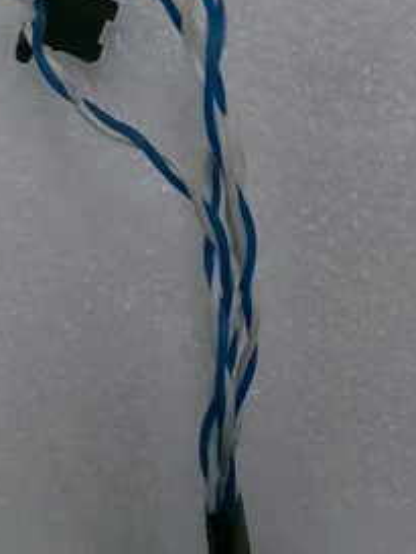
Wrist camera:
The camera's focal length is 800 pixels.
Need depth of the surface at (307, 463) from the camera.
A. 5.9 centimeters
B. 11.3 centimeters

B. 11.3 centimeters

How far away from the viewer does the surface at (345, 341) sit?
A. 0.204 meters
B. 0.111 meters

B. 0.111 meters

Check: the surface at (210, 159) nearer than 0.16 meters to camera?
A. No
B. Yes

B. Yes

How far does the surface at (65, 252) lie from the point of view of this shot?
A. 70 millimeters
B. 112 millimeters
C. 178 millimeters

B. 112 millimeters

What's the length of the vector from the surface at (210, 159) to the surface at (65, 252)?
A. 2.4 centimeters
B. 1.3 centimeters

A. 2.4 centimeters

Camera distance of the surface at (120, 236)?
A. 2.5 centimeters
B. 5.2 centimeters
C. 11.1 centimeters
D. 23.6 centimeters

C. 11.1 centimeters

